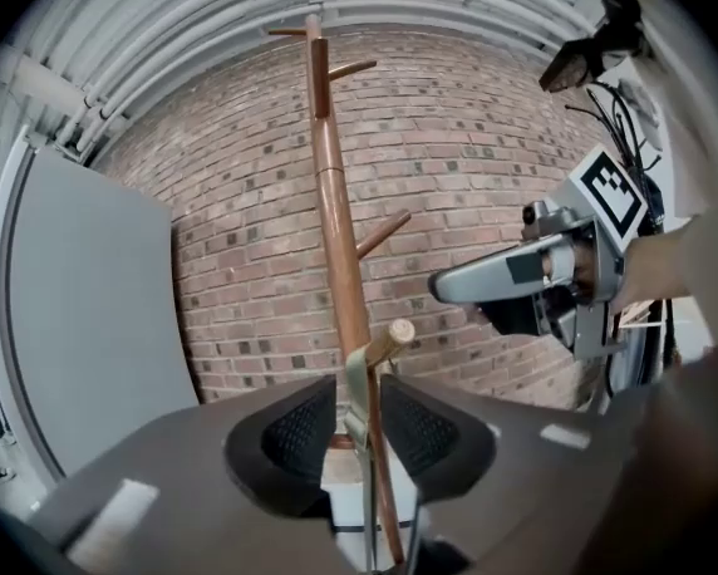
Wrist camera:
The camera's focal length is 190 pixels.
Query: The spot at [509, 353] is how far from the camera, in metres? Return JSON.
Result: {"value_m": 0.509}
Query: what is distance of the spot at [450, 193] to the camera
[metres] Return JSON.
Result: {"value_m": 0.502}
Query: Looking at this photo, what's the depth of the spot at [418, 362], in metres? Return JSON.
Result: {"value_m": 0.522}
Query: What's the depth to the spot at [417, 161], in metres? Return JSON.
Result: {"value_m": 0.503}
Query: Say the depth of the spot at [313, 197]. [metres] Return JSON.
Result: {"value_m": 0.520}
Query: i need the depth for the spot at [393, 236]
[metres] Return JSON.
Result: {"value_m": 0.515}
Query: What distance separates the spot at [498, 131] from the camera, in metres? Return JSON.
Result: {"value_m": 0.488}
